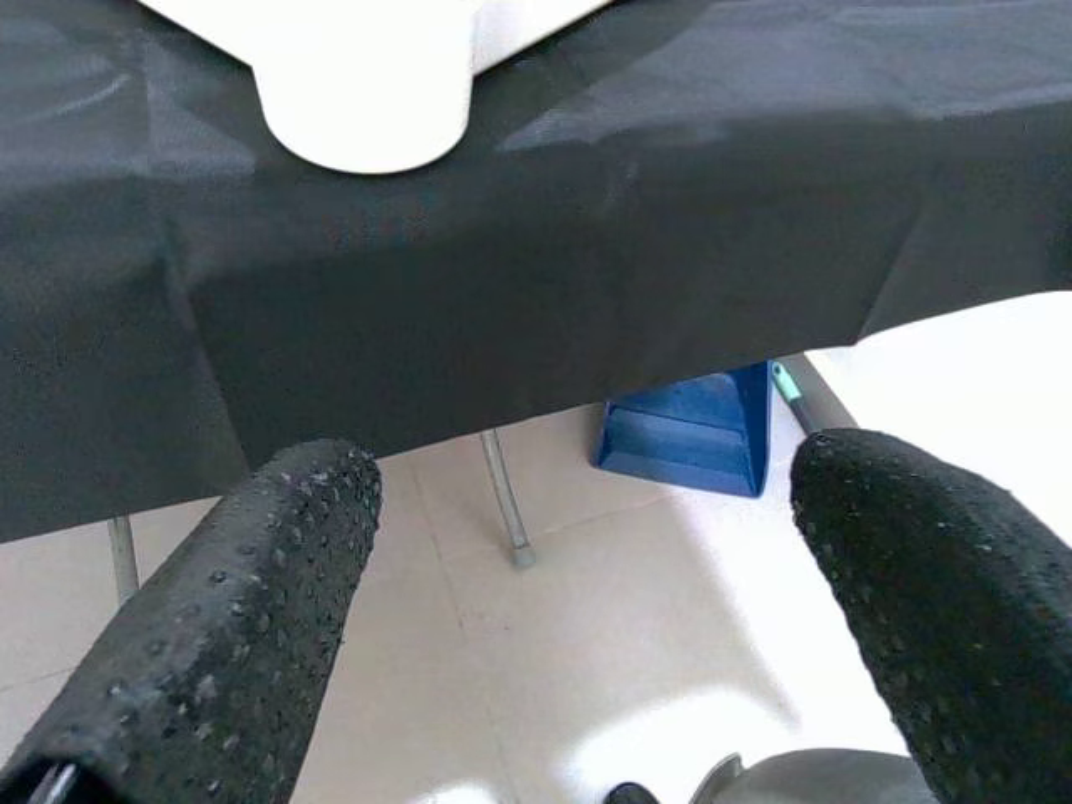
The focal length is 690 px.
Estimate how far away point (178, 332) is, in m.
0.209
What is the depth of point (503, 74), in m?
0.237
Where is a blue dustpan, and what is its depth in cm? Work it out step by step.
Pixel: (687, 436)
Edges: (603, 418), (768, 430)
Size in pixels = √((768 - 603)² + (430 - 418)²) = 165 px
Physical size ≈ 21.6 cm
Depth = focal length × physical size / size in pixels = 690 × 21.6 / 165 = 90.3 cm
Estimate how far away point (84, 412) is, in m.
0.215
